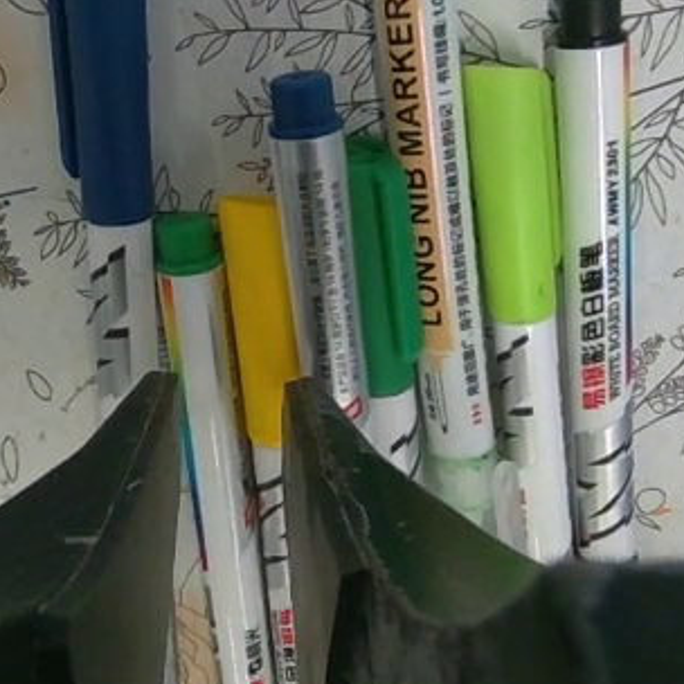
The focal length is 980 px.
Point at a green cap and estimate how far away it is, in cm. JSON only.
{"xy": [509, 93], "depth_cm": 14.4}
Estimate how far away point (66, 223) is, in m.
0.156
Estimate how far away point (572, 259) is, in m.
0.154
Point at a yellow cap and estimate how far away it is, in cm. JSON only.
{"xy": [250, 217], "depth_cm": 14.6}
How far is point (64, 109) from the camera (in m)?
0.146
